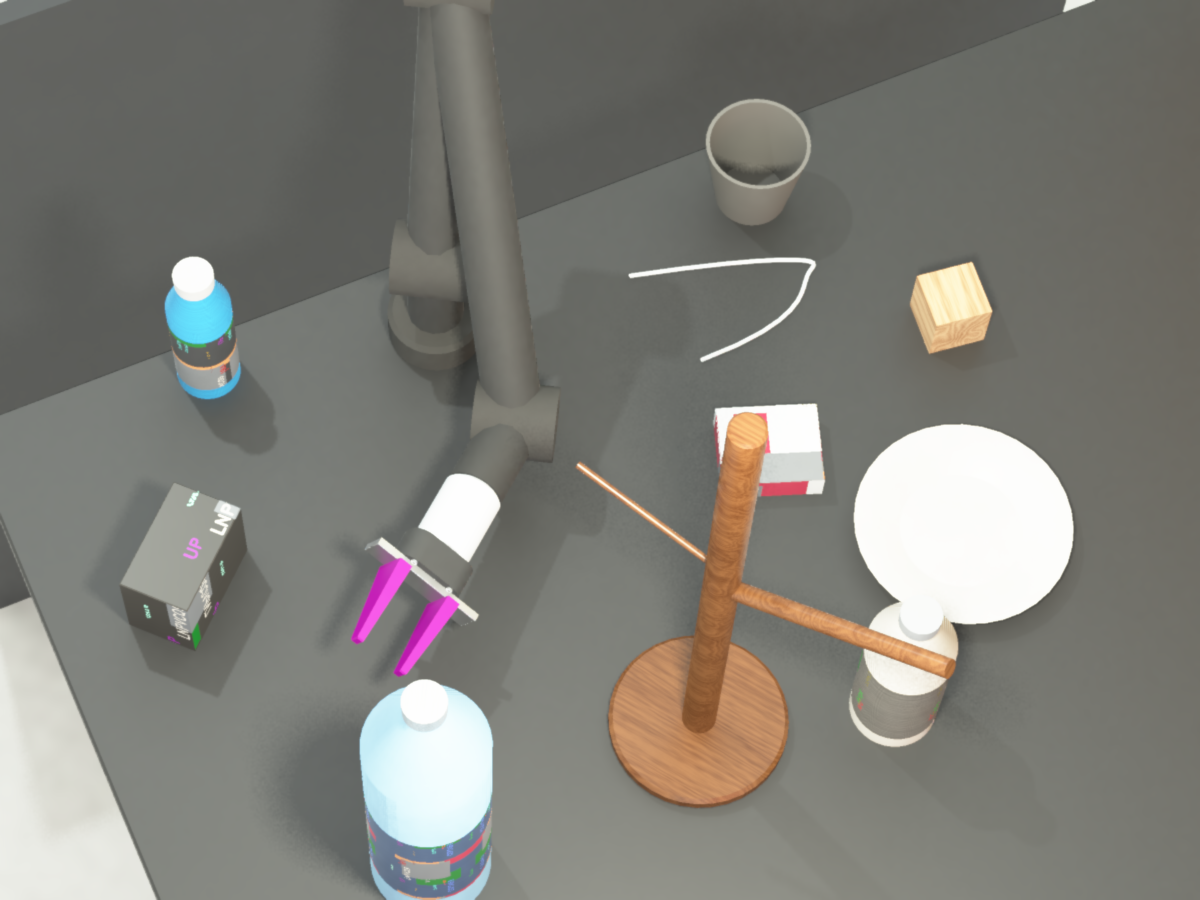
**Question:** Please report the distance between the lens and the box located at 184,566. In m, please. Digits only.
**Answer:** 2.32

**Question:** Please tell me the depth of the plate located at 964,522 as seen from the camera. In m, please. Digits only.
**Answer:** 2.43

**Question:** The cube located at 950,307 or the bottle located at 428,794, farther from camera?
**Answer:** cube

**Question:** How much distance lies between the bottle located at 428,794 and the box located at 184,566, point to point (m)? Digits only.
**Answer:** 0.34

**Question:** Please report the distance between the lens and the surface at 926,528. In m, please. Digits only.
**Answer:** 2.43

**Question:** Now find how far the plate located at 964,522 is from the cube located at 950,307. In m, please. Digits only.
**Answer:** 0.17

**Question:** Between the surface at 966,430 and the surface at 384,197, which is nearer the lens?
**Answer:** surface at 966,430

